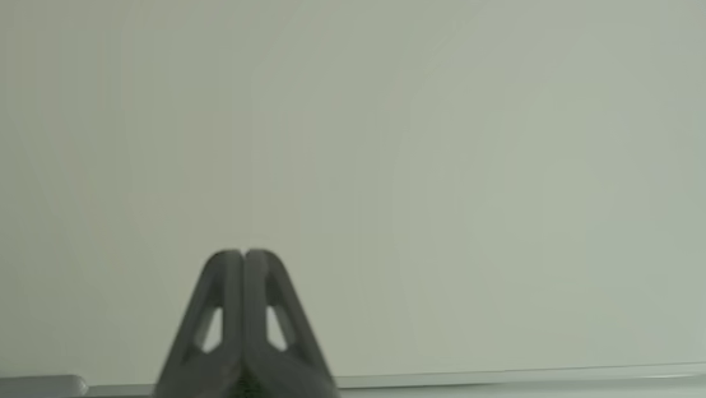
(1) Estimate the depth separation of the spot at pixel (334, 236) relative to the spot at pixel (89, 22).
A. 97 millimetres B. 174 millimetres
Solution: B
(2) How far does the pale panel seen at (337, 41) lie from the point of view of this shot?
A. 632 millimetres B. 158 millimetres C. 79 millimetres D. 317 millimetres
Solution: A
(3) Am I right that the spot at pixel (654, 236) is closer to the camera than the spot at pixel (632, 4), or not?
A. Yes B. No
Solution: B
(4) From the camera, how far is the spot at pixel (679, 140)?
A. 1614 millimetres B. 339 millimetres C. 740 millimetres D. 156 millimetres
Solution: C
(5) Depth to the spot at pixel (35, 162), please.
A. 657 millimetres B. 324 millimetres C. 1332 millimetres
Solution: A
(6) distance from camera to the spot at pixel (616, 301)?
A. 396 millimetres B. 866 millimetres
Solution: B
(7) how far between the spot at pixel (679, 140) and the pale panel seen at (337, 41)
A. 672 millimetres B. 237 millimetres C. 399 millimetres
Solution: C
